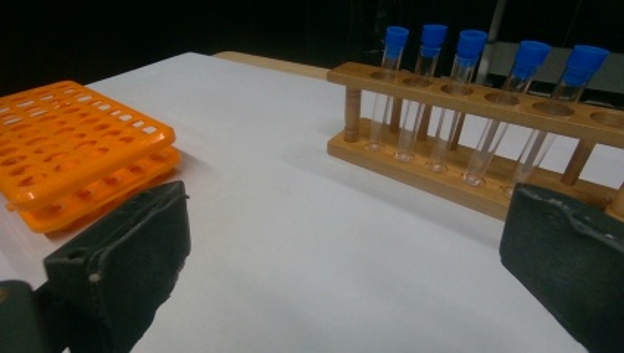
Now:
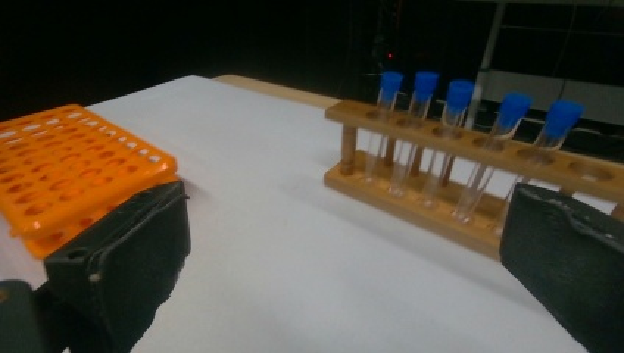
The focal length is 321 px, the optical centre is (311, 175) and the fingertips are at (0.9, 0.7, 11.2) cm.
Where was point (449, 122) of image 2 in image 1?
[459, 78]
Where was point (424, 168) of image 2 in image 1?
[433, 129]
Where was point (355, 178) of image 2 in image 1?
[360, 145]
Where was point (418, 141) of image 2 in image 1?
[426, 100]
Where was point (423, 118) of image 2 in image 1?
[430, 76]
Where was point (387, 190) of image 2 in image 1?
[394, 155]
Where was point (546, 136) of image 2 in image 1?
[565, 85]
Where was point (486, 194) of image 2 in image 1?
[498, 156]
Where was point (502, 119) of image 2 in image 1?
[517, 69]
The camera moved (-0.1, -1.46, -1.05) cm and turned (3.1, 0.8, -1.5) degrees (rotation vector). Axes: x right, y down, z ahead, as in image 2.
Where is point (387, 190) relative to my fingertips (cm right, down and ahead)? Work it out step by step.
In image 1: (394, 155)
Lens distortion: small, but the point shifts too little to triangulate reliably
Depth by eye ≈ 30.7 cm
Right of the camera = (x - centre x) × depth / focal length = (387 - 311) × 30.7 / 321 = 7.3 cm
Down from the camera = (y - centre y) × depth / focal length = (190 - 175) × 30.7 / 321 = 1.4 cm
Offset = (right, down, depth) - fingertips = (7.3, 1.4, 30.7) - (0.9, 0.7, 11.2) = (6.4, 0.7, 19.5) cm
Would closing now pinch that exact spot? no
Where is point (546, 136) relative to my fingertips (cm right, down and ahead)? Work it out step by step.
In image 1: (565, 85)
Lens distortion: small
Corrected for the turn = (565, 85) rotated by (-3.1, -0.8, 1.5) degrees = (557, 111)
Parallax in y = 111 - 136 = -25 px
Pixels from centre = 111 - 175 = -64 px
Depth = (focal length × move down - pixels from centre × move ahead) / parallax = (321 × (-1.46) - (-64) × (-1.05)) / (-25) = (-468.66 - 67.2) / (-25) = -535.86 / (-25) = 21.4 cm
Right of the camera = (x - centre x) × depth / focal length = (546 - 311) × 21.4 / 321 = 15.7 cm
Down from the camera = (y - centre y) × depth / focal length = (136 - 175) × 21.4 / 321 = -2.6 cm
Offset = (right, down, depth) - fingertips = (15.7, -2.6, 21.4) - (0.9, 0.7, 11.2) = (14.8, -3.3, 10.2) cm
Would closing now pinch that exact spot? no
